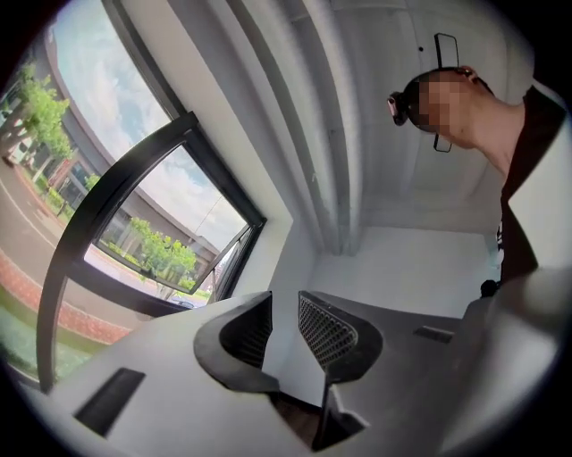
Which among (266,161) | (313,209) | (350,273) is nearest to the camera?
(266,161)

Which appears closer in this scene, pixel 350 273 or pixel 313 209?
pixel 313 209

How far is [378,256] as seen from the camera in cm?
157.6

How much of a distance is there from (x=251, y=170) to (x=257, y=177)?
0.159 ft

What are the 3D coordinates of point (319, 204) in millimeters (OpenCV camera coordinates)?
(266, -176, 1027)

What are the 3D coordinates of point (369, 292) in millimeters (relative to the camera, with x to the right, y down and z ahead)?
(1013, 786, 1378)

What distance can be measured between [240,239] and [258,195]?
40.4cm

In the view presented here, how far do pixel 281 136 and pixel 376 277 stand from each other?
1806 millimetres

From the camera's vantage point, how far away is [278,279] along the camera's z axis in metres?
0.89

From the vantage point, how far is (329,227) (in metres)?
1.23

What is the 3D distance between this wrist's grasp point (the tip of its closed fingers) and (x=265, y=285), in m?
0.76

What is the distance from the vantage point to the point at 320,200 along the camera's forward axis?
0.98 metres

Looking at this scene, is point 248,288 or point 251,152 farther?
point 248,288

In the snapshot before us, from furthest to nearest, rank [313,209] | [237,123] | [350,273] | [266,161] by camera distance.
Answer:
1. [350,273]
2. [313,209]
3. [266,161]
4. [237,123]

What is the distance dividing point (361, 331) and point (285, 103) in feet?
2.60

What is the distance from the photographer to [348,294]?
1.46m

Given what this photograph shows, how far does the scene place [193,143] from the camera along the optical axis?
0.53 meters

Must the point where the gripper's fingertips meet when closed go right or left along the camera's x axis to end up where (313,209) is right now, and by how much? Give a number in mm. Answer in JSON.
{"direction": "right", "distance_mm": 222}

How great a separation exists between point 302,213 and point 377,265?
1.27 metres

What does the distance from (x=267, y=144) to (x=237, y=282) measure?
0.90 m

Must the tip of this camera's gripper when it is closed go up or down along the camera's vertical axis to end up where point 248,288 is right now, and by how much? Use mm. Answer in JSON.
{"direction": "down", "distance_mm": 349}

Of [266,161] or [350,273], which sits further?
[350,273]

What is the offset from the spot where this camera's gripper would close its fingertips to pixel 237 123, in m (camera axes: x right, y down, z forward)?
(-0.210, -0.492, 0.358)

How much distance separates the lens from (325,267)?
1.73m

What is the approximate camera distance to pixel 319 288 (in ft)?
5.26

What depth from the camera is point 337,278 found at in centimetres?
161.0

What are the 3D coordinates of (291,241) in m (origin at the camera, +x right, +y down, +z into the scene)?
(0.048, 0.108, 1.015)
